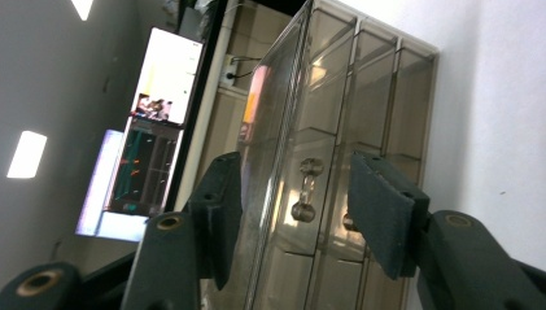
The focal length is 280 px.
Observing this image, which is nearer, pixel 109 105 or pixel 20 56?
pixel 20 56

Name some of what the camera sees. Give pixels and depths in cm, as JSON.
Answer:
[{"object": "drawer box", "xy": [335, 129], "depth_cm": 16.8}]

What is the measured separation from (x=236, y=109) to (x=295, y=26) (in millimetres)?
1350

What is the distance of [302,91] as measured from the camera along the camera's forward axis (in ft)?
0.54

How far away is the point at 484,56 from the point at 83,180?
4091 mm

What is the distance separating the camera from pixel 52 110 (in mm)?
2707

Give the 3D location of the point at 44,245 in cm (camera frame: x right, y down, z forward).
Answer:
(-243.3, 96.8, 297.8)

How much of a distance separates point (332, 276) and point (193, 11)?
444.1 cm

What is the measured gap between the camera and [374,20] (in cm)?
18.2

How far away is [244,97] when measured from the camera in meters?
1.53

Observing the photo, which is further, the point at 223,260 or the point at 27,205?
the point at 27,205

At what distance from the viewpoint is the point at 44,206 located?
286.2cm

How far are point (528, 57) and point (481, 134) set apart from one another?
0.142 feet

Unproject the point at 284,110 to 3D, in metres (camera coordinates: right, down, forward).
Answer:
(0.007, -0.026, 0.166)

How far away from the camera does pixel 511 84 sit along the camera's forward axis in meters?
0.15

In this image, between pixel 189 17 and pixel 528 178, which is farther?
pixel 189 17

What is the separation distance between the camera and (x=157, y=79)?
5.407ft

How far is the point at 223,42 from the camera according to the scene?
1.47 m
